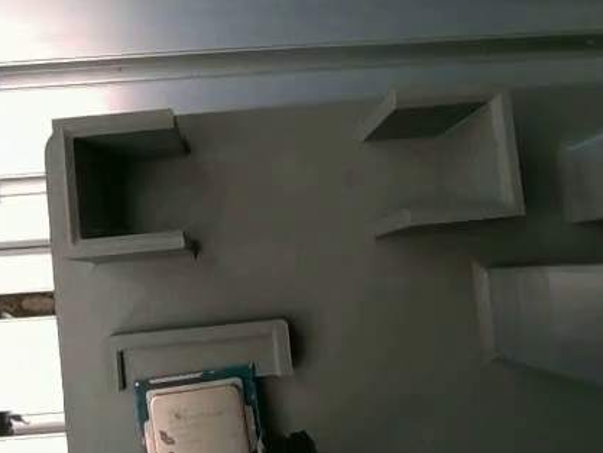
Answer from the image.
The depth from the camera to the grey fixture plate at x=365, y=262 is 196 mm.
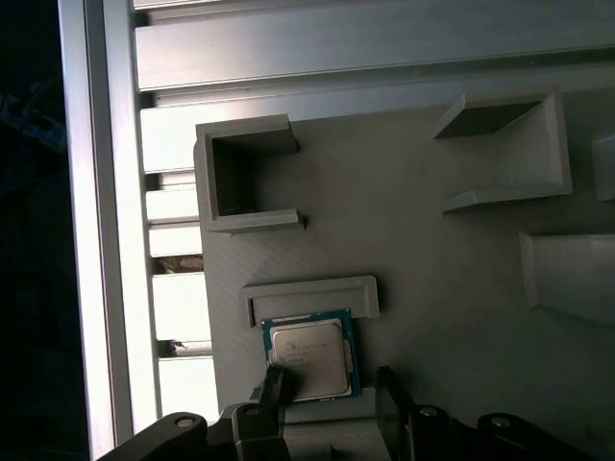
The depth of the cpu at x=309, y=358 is 157 mm.
